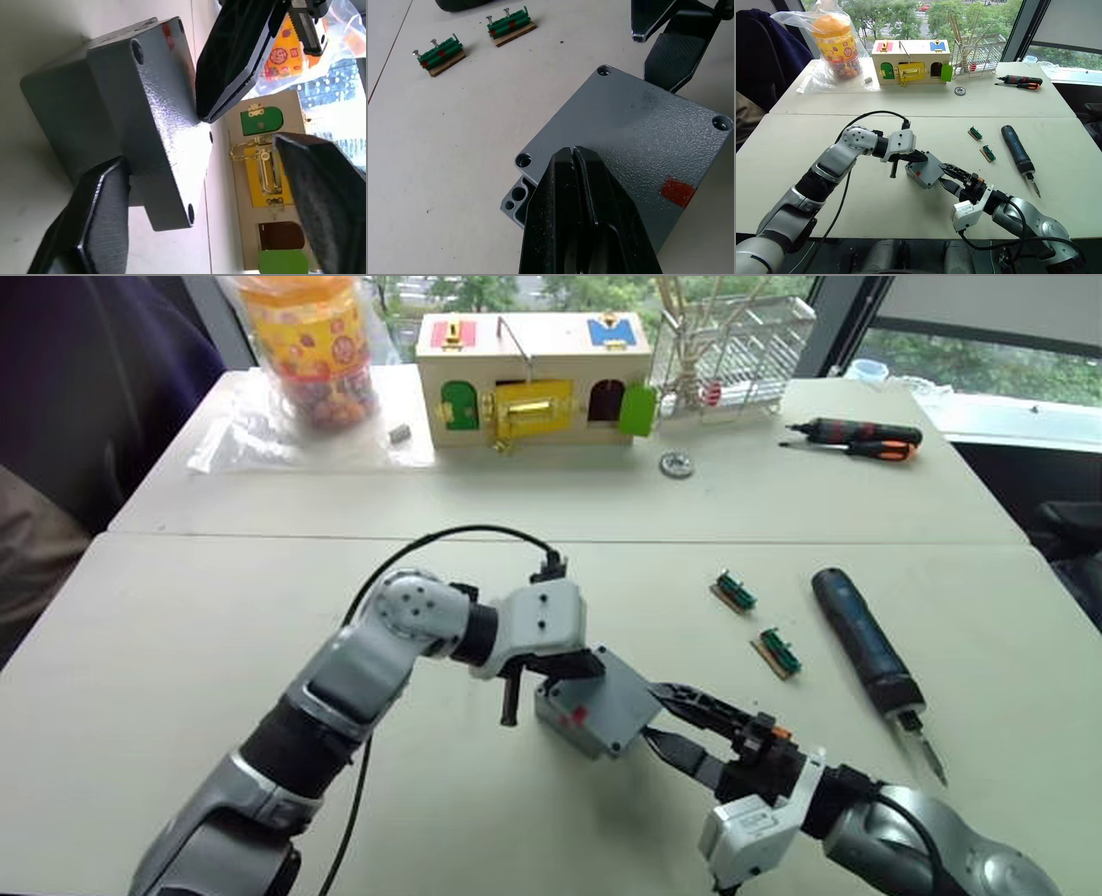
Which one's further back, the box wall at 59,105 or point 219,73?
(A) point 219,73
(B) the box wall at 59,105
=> A
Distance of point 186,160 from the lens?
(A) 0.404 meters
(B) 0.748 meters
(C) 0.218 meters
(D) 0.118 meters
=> D
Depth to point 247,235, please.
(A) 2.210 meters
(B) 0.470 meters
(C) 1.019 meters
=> B
